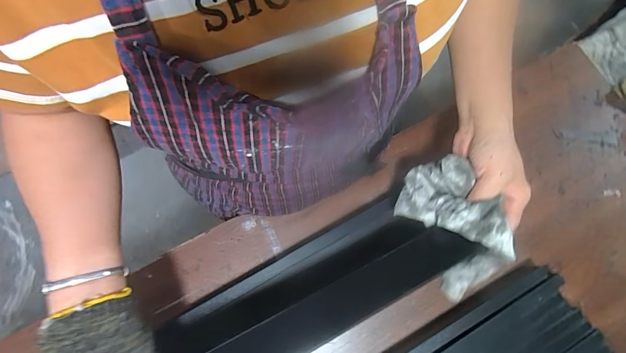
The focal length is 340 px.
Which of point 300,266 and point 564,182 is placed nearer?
point 300,266

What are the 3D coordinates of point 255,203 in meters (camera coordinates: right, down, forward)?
(-0.069, 0.033, 0.417)

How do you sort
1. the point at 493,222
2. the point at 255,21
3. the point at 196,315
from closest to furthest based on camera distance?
the point at 255,21 → the point at 493,222 → the point at 196,315

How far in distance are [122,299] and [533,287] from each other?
47.7cm

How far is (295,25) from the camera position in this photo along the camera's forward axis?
8.26 inches

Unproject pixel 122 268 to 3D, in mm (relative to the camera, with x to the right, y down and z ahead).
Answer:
(-182, 88, 327)

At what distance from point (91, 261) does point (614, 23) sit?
2.915 feet

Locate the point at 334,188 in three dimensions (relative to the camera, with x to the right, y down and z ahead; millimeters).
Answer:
(27, 15, 420)

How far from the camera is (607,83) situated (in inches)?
21.82

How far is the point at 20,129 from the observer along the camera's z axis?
0.313 metres

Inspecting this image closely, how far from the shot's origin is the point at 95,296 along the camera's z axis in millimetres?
299

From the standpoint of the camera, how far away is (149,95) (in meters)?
0.215

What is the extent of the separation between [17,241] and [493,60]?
5.901 ft

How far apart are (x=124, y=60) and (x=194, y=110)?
0.048m

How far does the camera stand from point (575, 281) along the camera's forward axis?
1.551 ft

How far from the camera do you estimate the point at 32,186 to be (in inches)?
12.48

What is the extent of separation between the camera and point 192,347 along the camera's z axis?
40.4 centimetres

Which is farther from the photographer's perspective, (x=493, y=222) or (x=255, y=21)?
(x=493, y=222)

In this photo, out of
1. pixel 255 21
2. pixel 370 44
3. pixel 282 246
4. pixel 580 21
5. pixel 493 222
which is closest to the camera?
pixel 255 21

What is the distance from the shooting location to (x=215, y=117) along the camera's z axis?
9.18 inches

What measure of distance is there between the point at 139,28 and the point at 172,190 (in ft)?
4.195

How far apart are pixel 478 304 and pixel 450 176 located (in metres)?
0.193

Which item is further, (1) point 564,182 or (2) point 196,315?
(1) point 564,182
